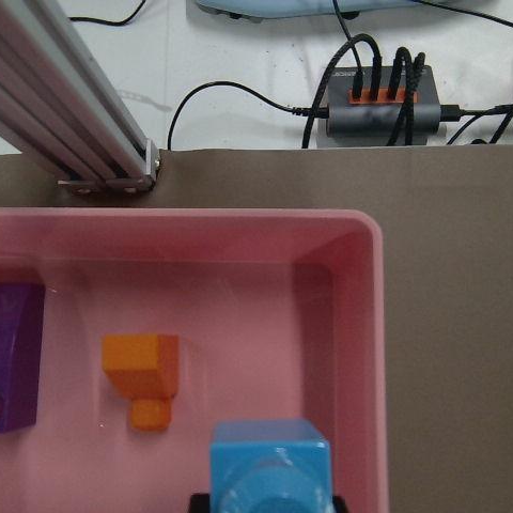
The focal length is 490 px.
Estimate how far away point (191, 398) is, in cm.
32.6
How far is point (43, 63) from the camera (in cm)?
19.4
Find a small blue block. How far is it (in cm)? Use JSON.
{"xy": [268, 465], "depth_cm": 14.2}
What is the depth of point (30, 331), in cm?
32.9
